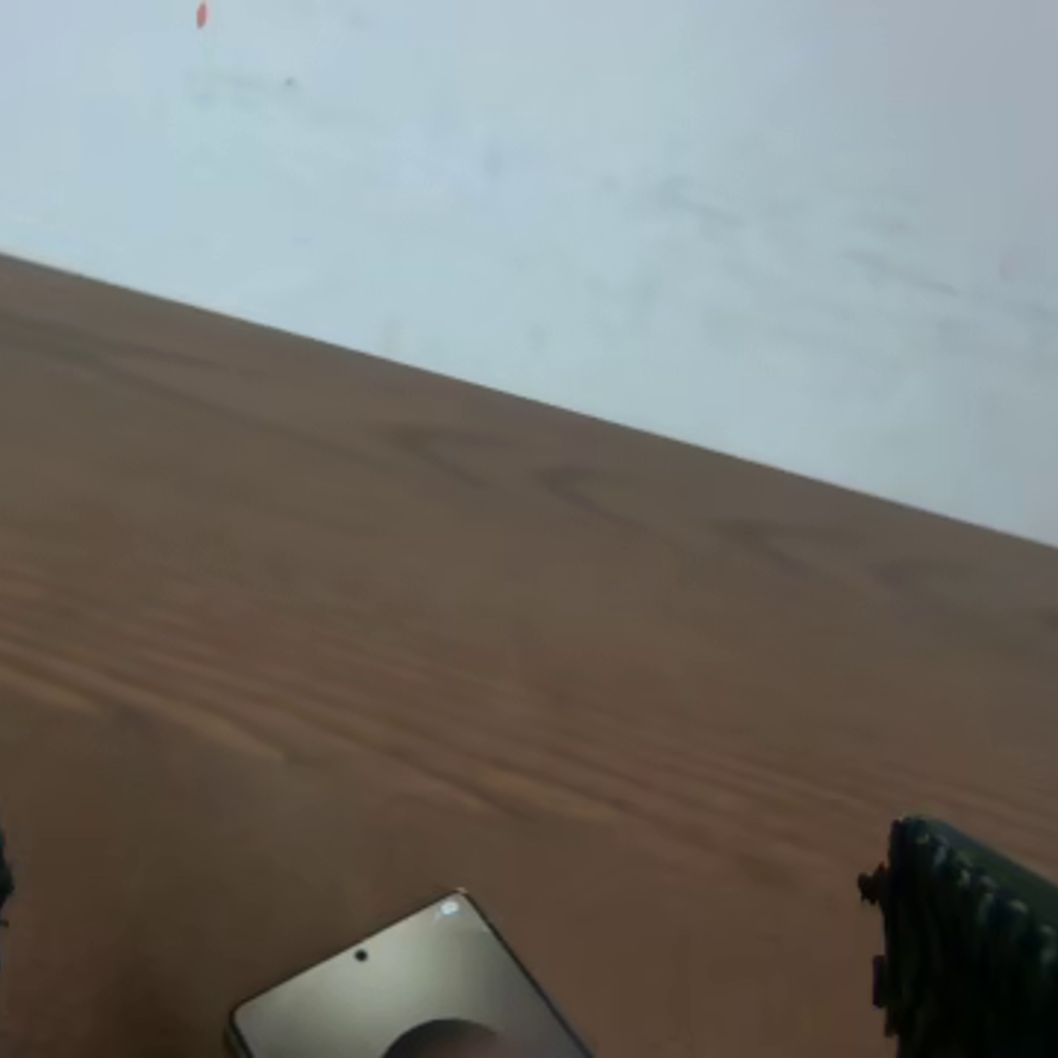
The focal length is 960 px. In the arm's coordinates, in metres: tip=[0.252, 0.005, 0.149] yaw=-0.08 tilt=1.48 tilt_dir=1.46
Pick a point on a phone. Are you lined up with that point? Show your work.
Phone: pixel (427, 994)
Going straight down, the gripper lands: below the picture
Offset right in the picture: about 0.032 m
Offset up in the picture: about 0.086 m
Picture right, in the arm's axes = (cos(yaw), sin(yaw)) = (cos(-0.08), sin(-0.08)) = (0.997, -0.080)
Picture up, in the arm's axes = (-sin(yaw), cos(yaw)) = (0.080, 0.997)
Move = offset right * picture right + offset up * picture up = 0.032 * (0.997, -0.080) + 0.086 * (0.080, 0.997) = (0.039, 0.083) m
New position = tip + move = (0.252, 0.005) + (0.039, 0.083) = (0.291, 0.088) m
Length of the move = sqrt(0.039^2 + 0.083^2) = 0.092 m
Lined up (within 0.02 m)? 0.092 >= 0.02, so no
